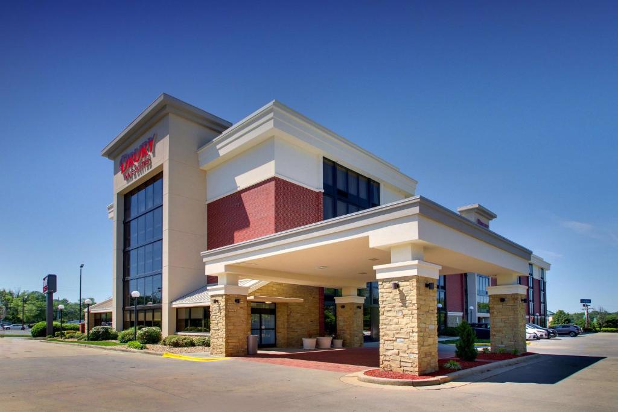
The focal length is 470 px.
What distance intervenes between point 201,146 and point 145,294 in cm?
1100

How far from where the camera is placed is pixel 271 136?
26984mm

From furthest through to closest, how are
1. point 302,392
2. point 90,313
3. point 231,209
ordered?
point 90,313 > point 231,209 > point 302,392

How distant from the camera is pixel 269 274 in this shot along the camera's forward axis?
22.1 m

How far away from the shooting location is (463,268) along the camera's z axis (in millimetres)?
20453

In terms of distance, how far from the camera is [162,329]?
2906 centimetres

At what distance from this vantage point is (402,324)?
13.4 m

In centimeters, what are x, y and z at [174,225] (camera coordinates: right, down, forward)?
(-852, 123, 3009)

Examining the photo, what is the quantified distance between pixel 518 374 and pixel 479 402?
206 inches

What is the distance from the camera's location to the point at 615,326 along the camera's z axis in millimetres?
61406

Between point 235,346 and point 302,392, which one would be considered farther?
point 235,346

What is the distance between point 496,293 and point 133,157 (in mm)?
26439

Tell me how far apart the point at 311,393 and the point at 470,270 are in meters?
12.3

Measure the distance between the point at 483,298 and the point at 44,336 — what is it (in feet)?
147

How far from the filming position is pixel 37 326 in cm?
4188

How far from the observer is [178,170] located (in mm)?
30734

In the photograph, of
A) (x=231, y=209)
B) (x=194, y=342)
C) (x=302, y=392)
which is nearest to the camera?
(x=302, y=392)

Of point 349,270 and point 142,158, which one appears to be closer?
point 349,270

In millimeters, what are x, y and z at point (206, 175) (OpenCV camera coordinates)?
(-6998, -2064, 32438)

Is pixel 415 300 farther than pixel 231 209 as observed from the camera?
No

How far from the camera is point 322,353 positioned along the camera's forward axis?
21938 millimetres

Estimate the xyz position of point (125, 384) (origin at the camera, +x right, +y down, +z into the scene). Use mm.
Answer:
(-4892, 4771, 12664)

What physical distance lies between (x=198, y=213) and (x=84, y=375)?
702 inches
